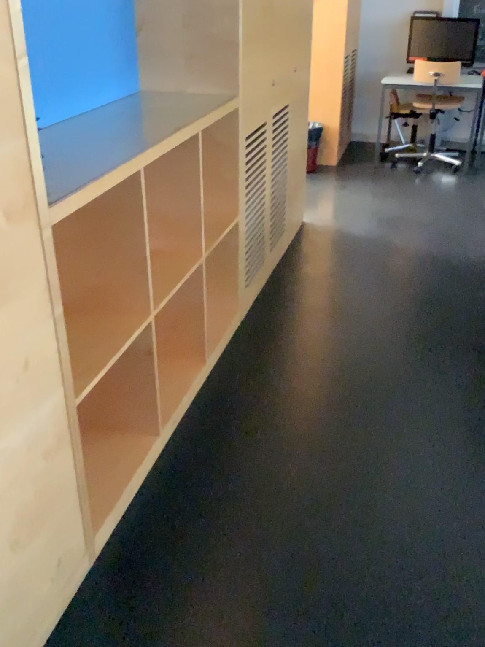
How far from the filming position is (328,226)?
466 centimetres

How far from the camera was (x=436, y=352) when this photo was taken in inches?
122

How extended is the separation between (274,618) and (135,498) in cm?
64

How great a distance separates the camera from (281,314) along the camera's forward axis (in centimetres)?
345

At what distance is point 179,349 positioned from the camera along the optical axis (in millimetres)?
2797

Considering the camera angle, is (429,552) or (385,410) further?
(385,410)

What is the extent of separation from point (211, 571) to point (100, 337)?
0.78 metres

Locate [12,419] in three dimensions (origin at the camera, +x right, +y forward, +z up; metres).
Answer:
(-0.50, 1.47, -0.21)

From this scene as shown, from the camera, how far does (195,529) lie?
2.10 meters

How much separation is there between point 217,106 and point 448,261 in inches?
73.9

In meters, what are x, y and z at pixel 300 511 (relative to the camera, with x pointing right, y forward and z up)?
(0.19, 2.18, -0.61)

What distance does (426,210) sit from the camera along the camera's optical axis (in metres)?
4.98

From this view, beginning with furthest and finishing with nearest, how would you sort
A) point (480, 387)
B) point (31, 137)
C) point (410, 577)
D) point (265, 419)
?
point (480, 387)
point (265, 419)
point (410, 577)
point (31, 137)

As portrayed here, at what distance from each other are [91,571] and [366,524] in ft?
2.80

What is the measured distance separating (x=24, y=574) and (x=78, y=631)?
28 cm

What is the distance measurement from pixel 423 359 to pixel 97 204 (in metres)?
1.69

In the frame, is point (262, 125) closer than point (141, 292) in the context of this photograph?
No

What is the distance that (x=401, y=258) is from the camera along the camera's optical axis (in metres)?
4.14

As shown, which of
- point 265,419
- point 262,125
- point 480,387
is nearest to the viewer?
point 265,419

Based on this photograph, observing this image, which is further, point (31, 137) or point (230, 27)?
point (230, 27)

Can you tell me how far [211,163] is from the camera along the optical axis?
302 cm

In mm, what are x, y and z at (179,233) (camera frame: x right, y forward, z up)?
(-251, 2719, 364)

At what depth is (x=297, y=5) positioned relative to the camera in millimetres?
3784
